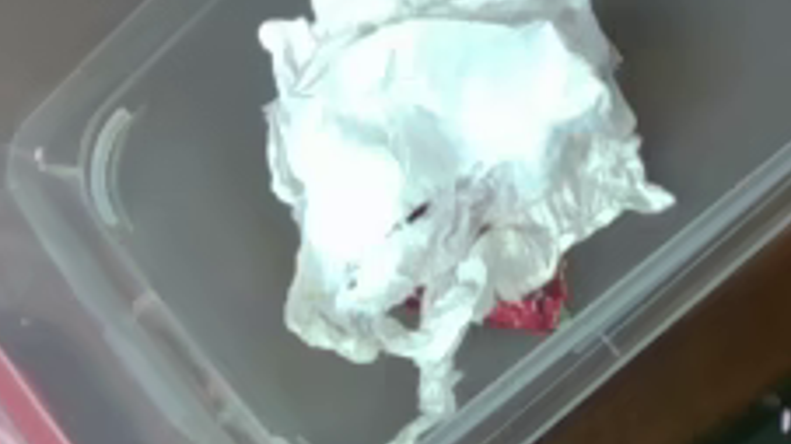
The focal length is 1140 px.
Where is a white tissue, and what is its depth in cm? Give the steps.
Pixel: (449, 113)
Opposite edges: (284, 199), (613, 71)
Span in the image = √((613 − 284)² + (199 − 71)²) = 353 px
Actual span ≈ 10.0 cm
Distance from the camera = focal length × actual span ÷ span in the image = 1140 × 10.0 ÷ 353 = 32.3 cm
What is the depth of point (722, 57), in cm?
34.8
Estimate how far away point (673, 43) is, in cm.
35.0
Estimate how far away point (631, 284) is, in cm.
25.2
